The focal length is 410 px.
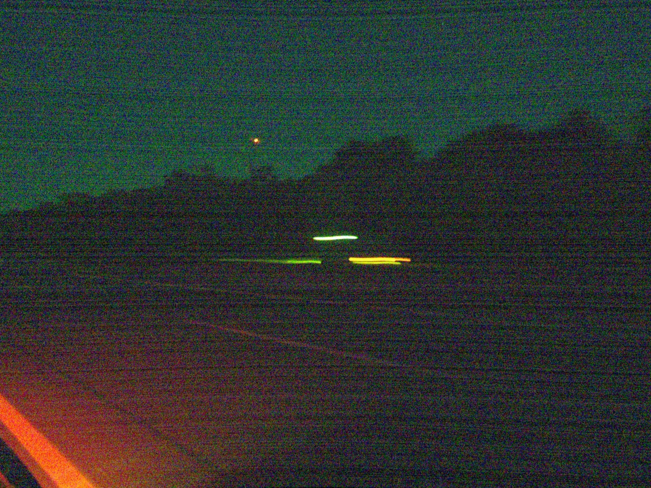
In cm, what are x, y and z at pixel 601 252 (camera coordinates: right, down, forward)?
(1758, 55, 2627)

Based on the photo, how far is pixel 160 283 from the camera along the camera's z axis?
51.7 ft

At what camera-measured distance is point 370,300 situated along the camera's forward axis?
1030 cm

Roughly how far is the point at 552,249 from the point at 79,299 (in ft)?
91.4

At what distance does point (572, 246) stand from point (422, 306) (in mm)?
22665

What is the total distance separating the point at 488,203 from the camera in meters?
43.5

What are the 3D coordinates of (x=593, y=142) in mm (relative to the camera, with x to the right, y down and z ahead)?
(37693, -13887, 58050)

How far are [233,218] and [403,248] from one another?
180 ft

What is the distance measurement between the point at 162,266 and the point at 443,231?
3691 centimetres

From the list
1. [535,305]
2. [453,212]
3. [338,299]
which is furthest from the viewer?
[453,212]

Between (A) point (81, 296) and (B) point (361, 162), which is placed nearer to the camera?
(A) point (81, 296)

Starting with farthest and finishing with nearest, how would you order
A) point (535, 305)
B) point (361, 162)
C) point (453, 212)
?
point (361, 162), point (453, 212), point (535, 305)

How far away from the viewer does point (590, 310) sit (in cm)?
769

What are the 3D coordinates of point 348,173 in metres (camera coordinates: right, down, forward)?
(4.09, -12.40, 73.97)

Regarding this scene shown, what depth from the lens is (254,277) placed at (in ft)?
46.1

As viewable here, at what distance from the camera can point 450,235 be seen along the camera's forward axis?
47.2 m

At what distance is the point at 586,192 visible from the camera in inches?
1573

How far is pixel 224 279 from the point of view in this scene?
15.1 metres

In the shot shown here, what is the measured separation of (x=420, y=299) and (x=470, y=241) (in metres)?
38.9

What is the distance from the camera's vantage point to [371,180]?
255ft

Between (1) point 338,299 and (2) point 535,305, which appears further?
(1) point 338,299

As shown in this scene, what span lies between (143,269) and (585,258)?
86.0 ft

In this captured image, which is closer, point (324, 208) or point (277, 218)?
point (324, 208)
